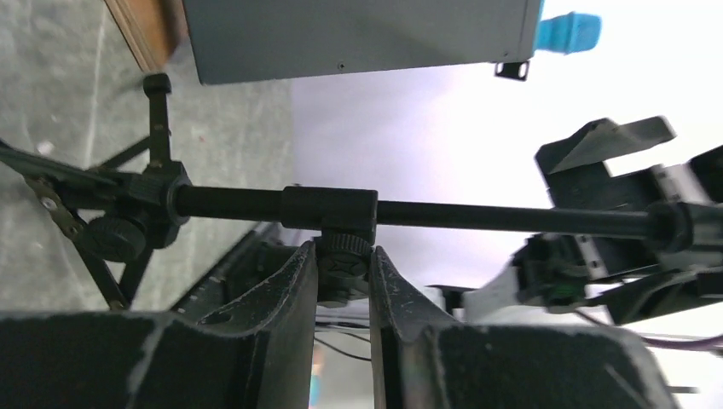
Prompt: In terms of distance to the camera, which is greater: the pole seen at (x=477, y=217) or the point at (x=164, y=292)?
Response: point at (x=164, y=292)

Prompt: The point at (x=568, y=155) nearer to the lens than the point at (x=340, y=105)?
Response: Yes.

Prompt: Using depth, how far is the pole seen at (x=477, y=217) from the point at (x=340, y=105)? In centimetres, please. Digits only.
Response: 59.2

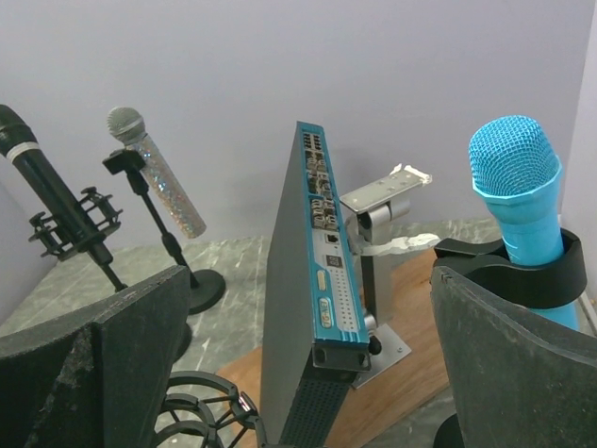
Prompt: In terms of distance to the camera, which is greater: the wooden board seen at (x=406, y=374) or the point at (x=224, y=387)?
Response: wooden board seen at (x=406, y=374)

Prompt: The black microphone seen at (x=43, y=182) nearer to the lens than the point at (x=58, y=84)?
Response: Yes.

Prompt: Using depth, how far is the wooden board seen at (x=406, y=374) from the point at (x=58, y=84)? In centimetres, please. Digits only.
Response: 79.8

